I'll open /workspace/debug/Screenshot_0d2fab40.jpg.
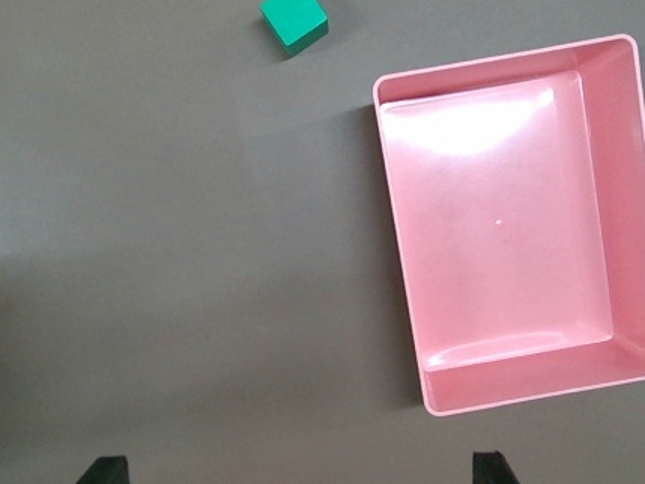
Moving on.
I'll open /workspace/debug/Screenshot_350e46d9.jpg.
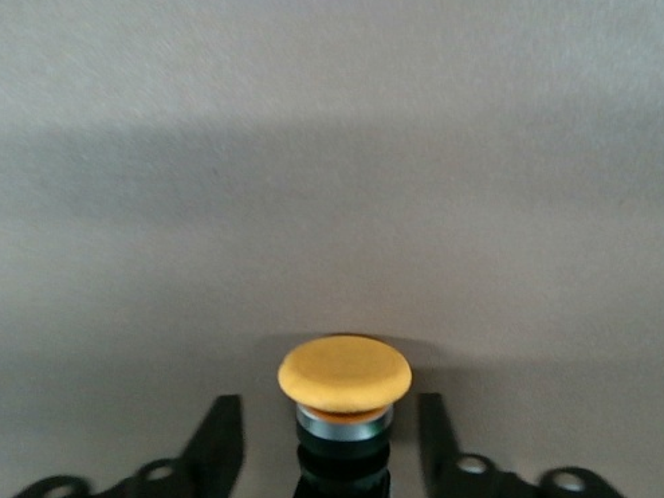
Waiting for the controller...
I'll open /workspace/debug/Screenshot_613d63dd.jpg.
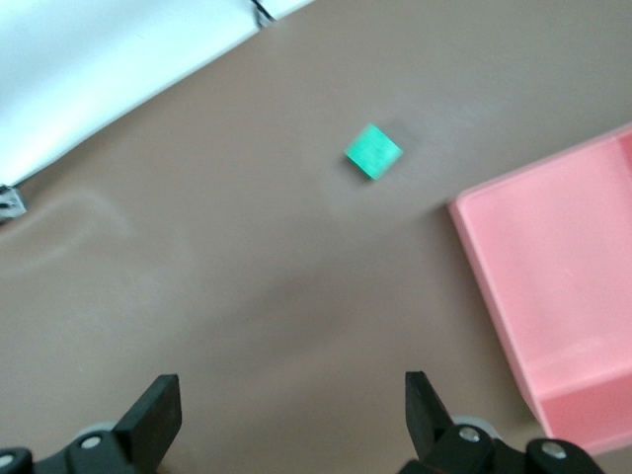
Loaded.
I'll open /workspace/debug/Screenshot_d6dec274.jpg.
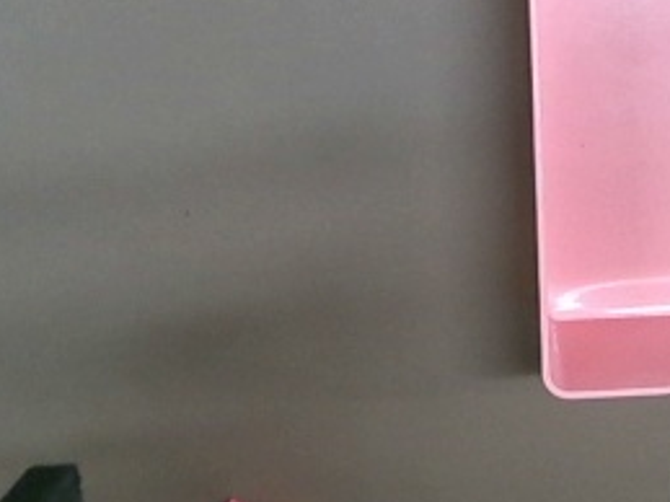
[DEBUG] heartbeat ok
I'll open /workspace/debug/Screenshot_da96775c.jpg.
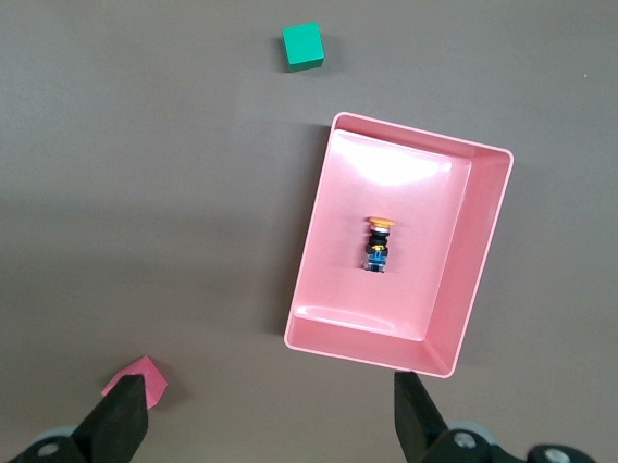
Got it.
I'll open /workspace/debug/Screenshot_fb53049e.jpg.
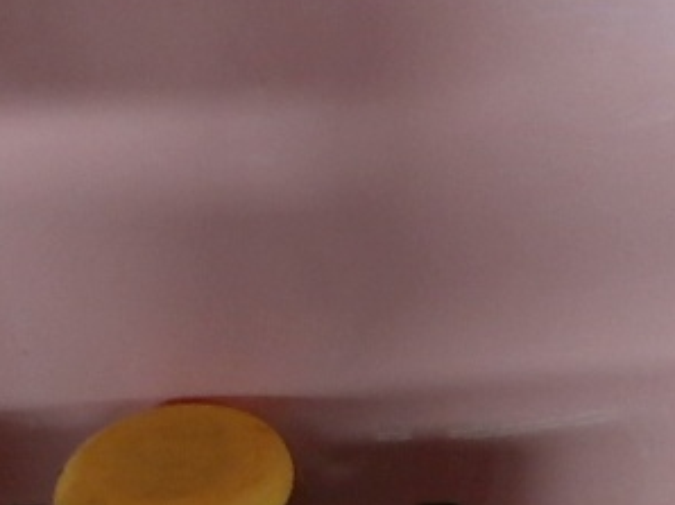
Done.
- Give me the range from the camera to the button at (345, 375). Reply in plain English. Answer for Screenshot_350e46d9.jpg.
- Its depth is about 14.2 cm.
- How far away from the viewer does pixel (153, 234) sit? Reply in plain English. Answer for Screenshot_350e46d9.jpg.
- Roughly 16.8 cm from the viewpoint.
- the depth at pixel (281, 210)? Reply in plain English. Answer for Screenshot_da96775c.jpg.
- Close to 64.2 cm.
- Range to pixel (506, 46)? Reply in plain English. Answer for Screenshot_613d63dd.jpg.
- Close to 47.3 cm.
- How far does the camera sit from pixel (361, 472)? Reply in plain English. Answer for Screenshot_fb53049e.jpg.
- Maybe 16.5 cm.
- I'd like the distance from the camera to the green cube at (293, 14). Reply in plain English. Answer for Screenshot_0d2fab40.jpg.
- The green cube at (293, 14) sits about 56.5 cm away.
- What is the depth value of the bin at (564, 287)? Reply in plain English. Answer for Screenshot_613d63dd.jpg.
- 50.2 cm.
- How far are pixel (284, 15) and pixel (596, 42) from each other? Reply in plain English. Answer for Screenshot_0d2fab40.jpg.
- I'd say 29.1 cm.
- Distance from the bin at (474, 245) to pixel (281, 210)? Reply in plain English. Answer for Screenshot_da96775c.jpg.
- Approximately 28.5 cm.
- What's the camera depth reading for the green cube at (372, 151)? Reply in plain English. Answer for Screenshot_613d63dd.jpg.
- Depth: 46.3 cm.
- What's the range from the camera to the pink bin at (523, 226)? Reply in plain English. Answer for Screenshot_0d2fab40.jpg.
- I'd estimate 62.4 cm.
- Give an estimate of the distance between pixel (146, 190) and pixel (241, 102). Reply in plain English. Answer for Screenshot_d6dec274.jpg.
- I get 8.5 cm.
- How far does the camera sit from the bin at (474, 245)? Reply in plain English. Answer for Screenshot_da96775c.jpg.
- About 60.1 cm from the camera.
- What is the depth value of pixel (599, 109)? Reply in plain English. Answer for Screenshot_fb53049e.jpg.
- Roughly 13.8 cm from the viewpoint.
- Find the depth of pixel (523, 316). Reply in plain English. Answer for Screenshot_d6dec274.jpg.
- It's about 65.4 cm away.
